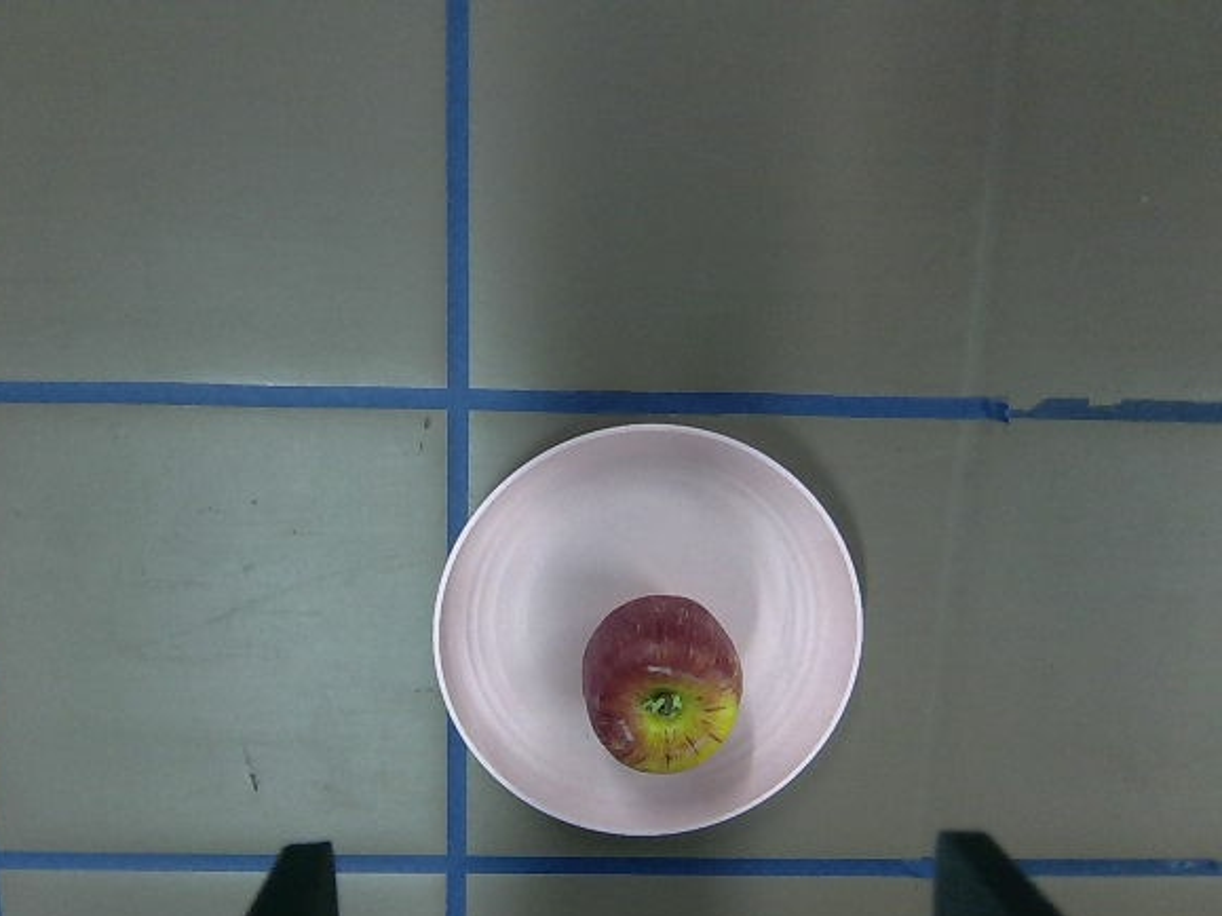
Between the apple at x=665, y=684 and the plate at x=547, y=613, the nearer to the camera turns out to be the apple.
